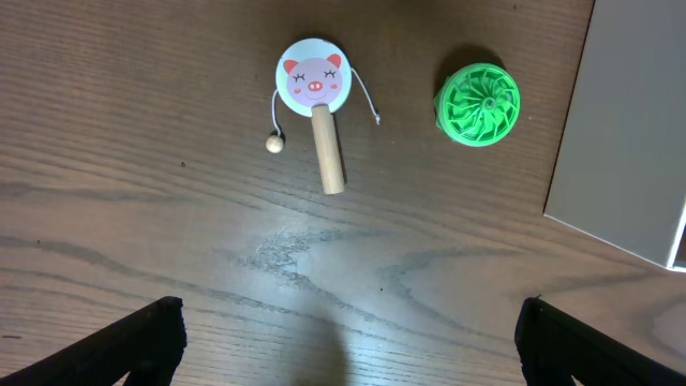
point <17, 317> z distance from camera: 10.5in.
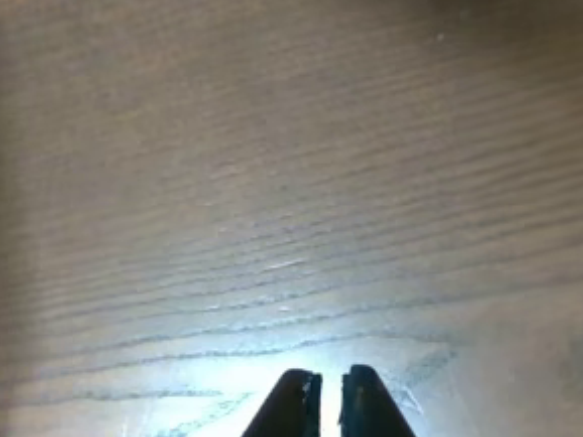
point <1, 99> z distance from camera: 10.8in.
